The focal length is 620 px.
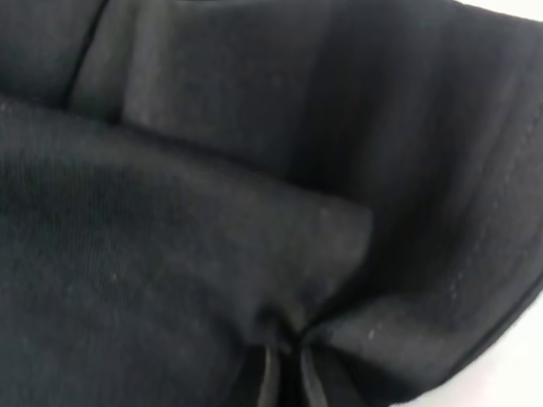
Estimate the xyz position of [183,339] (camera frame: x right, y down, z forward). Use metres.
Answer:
(-0.017, 0.026, 0.117)

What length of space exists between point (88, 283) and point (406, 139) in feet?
0.220

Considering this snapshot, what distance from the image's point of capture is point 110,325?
118 mm

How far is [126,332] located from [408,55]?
0.247 ft

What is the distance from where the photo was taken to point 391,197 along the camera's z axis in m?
0.118

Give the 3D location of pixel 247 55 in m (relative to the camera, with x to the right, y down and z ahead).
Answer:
(-0.005, -0.028, 0.120)

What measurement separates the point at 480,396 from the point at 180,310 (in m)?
0.059

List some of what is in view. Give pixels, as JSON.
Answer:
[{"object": "black cloth", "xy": [192, 206]}]

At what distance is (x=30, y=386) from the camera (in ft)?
0.330

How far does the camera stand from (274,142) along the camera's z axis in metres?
0.121

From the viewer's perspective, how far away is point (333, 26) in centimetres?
12.2

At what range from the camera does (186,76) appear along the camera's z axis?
12.0 centimetres

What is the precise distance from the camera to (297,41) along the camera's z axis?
12.1 cm

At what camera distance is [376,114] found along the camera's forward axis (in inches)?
4.75
